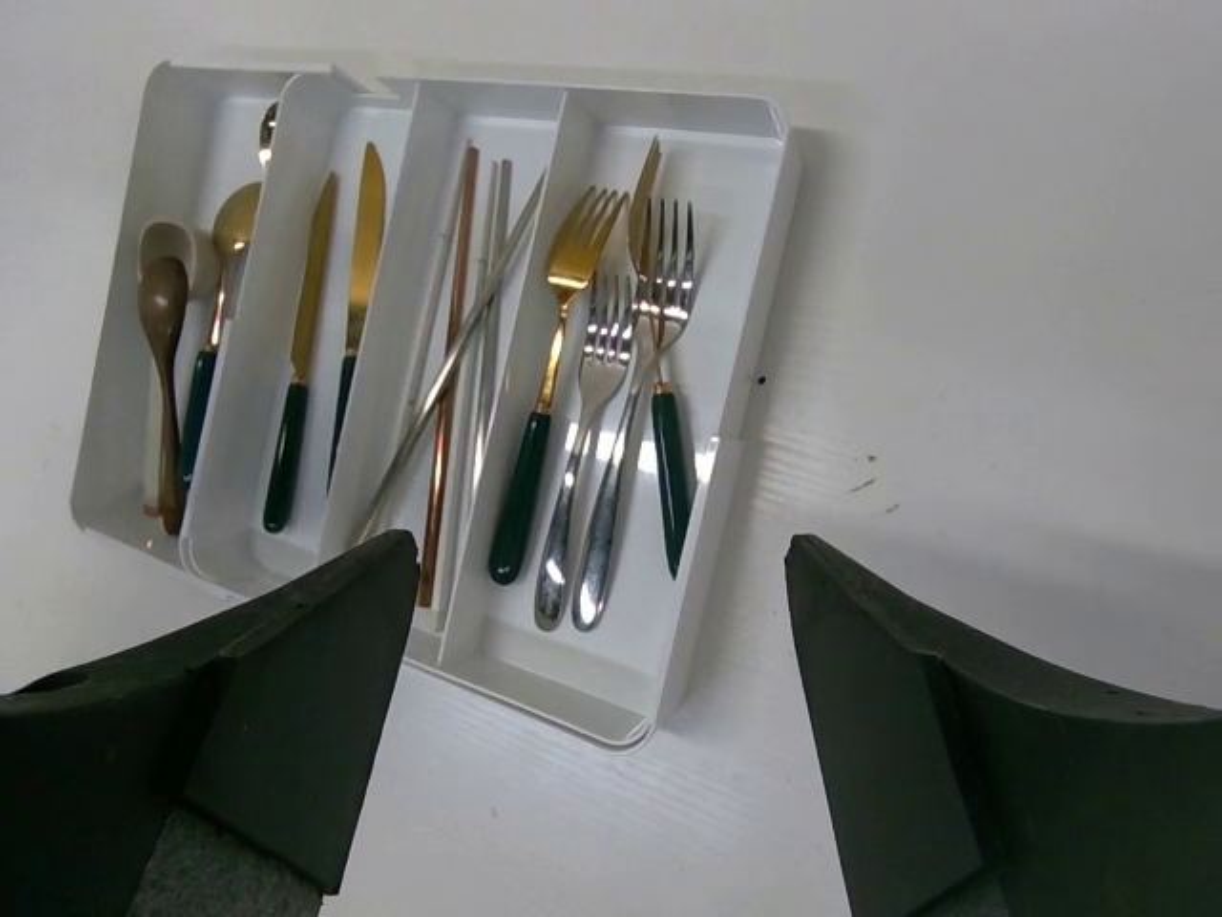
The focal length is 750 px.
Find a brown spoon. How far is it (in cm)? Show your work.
Location: (163, 285)
Endpoints: (163, 258), (163, 526)
Size in the image = 526 - 258 = 268 px
True size ≈ 15.7 cm
Distance from the camera = focal length × true size / size in the image = 750 × 15.7 / 268 = 43.9 cm
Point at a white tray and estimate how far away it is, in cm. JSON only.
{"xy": [604, 682], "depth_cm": 34.0}
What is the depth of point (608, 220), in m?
0.336
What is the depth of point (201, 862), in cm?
7.7
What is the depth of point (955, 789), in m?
0.073
